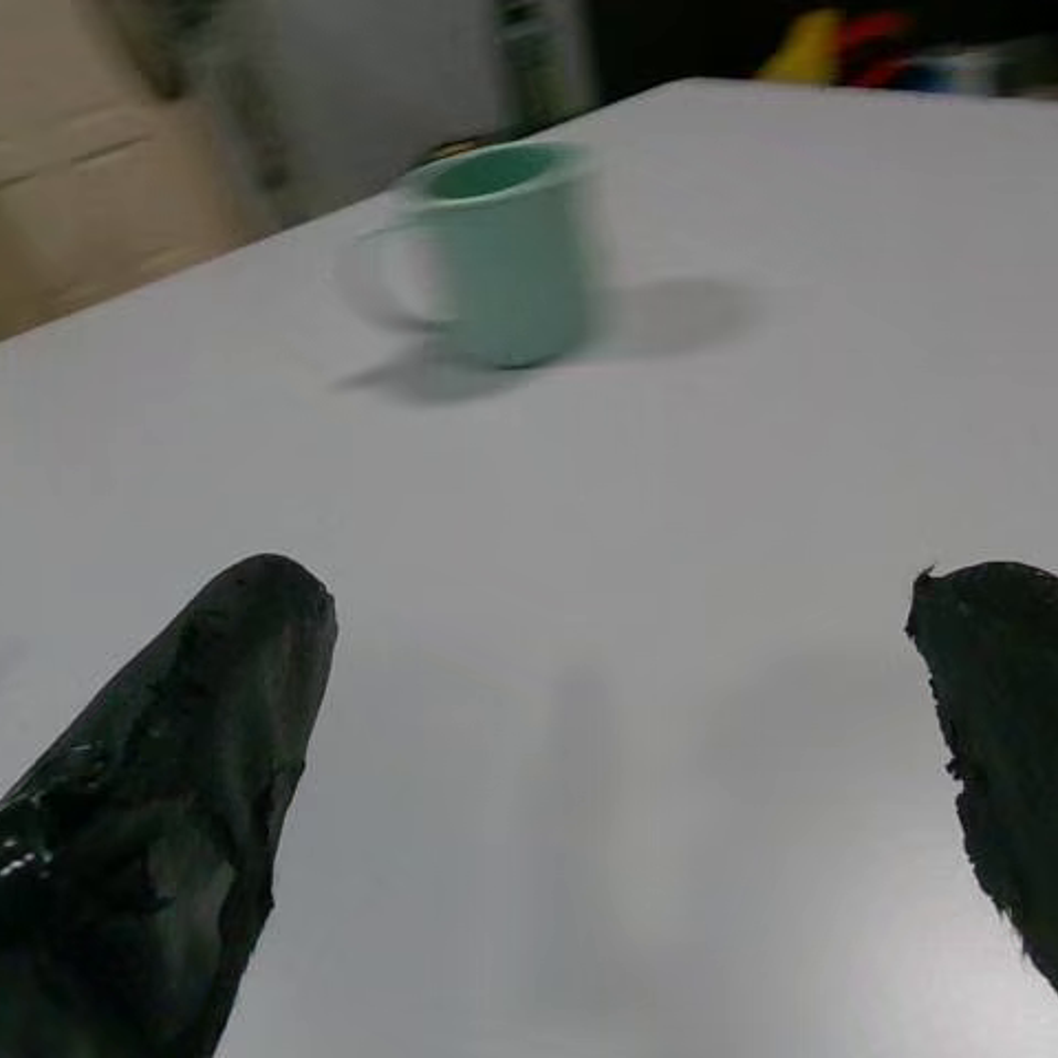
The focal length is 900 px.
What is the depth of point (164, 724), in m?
0.068
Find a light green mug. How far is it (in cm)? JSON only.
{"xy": [499, 210], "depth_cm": 36.4}
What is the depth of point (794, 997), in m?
0.165
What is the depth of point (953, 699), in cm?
9.3
